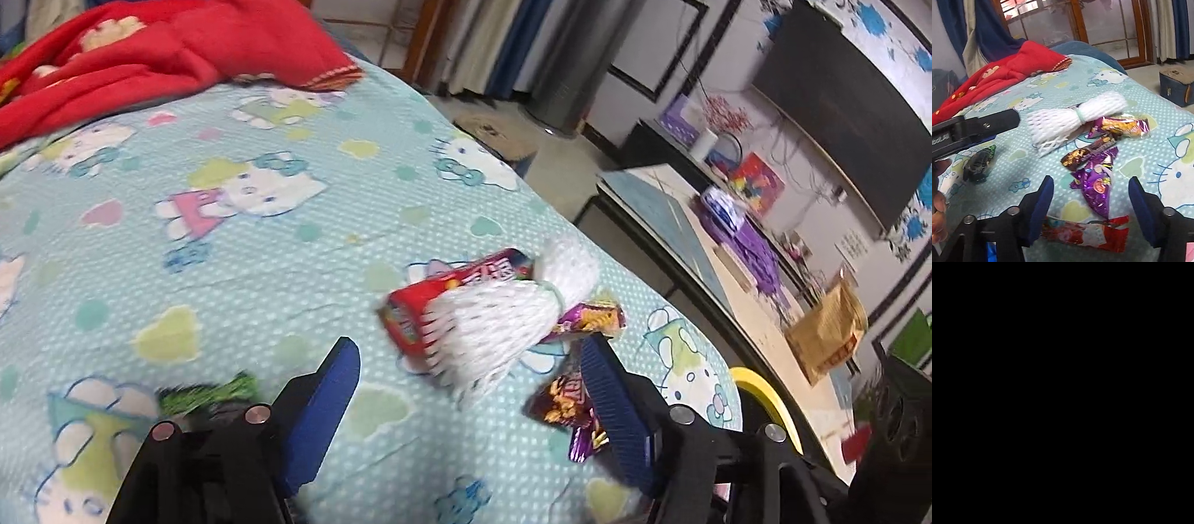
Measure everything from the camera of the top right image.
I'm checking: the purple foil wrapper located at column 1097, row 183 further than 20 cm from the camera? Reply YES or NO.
NO
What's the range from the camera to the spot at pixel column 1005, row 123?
14 cm
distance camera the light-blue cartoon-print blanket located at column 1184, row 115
18 cm
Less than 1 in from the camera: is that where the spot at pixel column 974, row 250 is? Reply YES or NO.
NO
